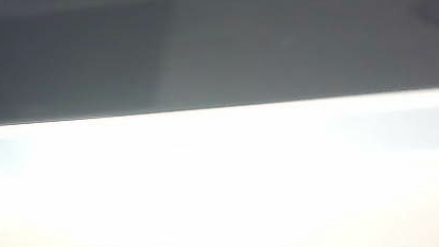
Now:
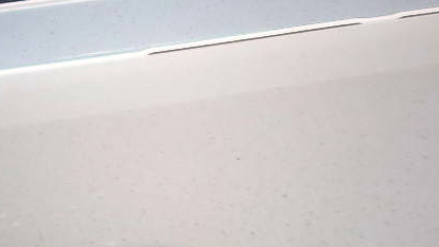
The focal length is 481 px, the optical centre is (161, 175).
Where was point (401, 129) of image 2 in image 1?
out of view
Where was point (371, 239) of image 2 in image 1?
out of view
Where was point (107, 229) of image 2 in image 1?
out of view
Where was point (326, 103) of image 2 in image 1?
out of view
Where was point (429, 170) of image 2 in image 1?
out of view
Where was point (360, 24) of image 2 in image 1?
out of view
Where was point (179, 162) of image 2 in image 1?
out of view
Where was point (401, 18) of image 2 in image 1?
out of view
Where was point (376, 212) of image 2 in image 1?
out of view
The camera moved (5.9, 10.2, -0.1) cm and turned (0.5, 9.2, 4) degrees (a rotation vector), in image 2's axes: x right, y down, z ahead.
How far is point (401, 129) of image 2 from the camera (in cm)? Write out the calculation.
Same point in image 1: out of view, so can't triangulate
Depth ~ 28.8 cm
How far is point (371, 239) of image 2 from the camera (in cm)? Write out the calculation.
Same point in image 1: out of view, so can't triangulate
Depth ~ 21.4 cm
